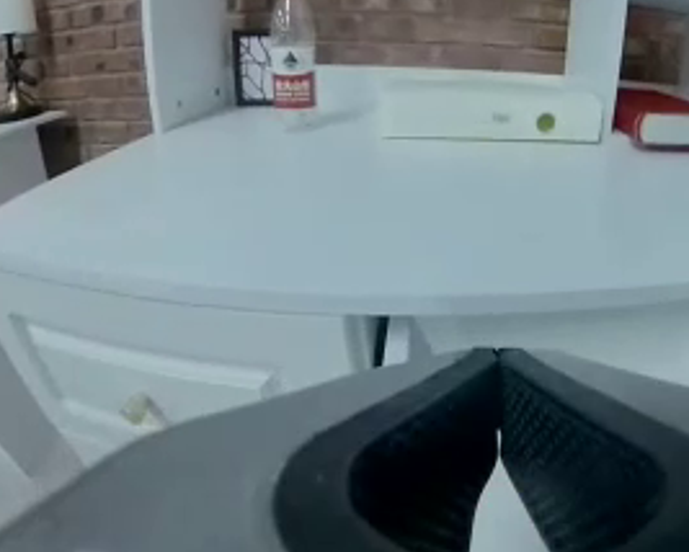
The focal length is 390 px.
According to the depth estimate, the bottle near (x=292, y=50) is 505 mm from the camera.
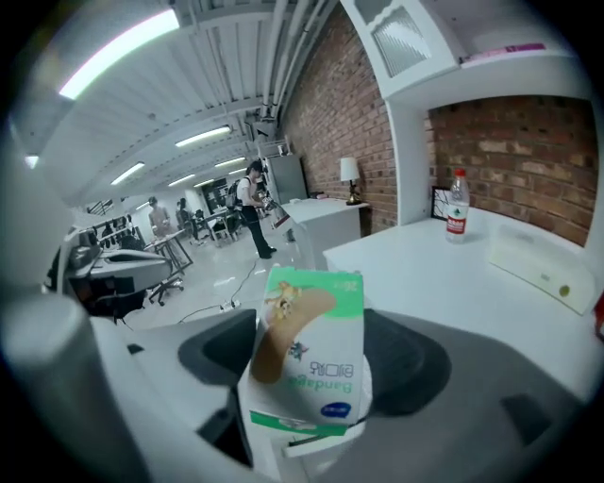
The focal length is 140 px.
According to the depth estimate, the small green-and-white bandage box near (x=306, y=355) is 69 mm from the camera.
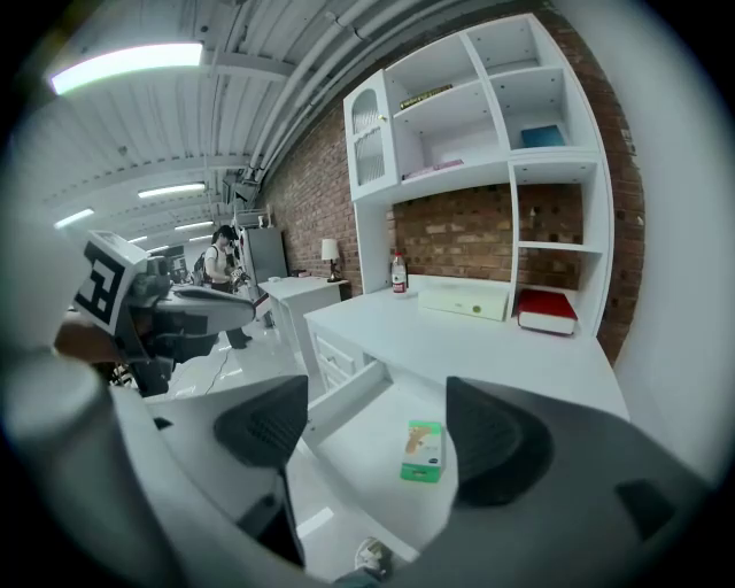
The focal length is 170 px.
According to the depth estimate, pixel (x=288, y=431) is 64 mm from the camera.
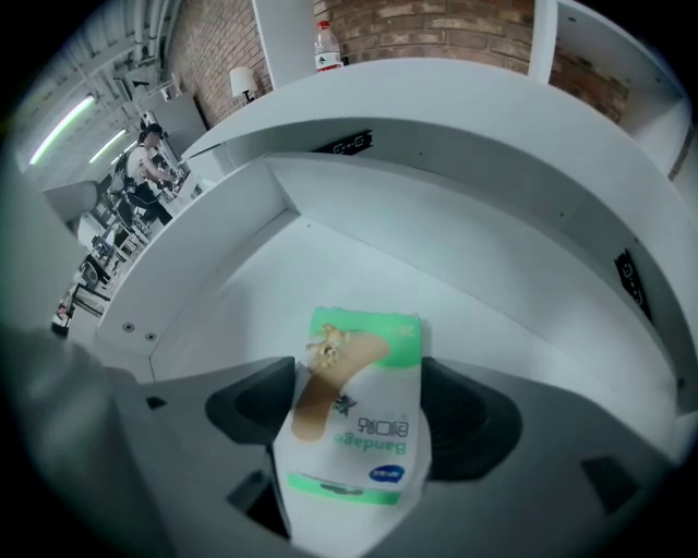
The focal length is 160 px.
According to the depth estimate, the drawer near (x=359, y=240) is 167 mm from the camera.
